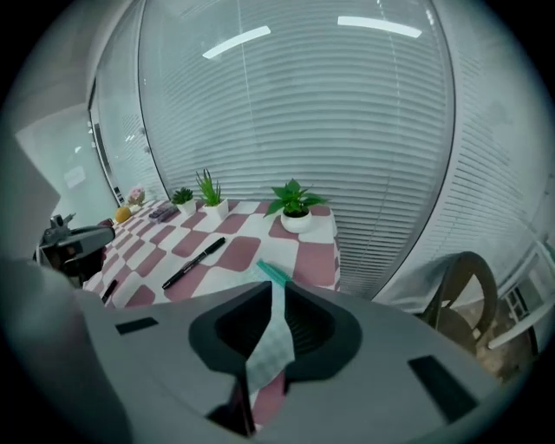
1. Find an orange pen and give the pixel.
I can't find the orange pen in this picture.
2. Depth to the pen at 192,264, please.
roughly 20.7 centimetres
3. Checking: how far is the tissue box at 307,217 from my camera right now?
I don't see a tissue box.
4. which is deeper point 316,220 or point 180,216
point 180,216
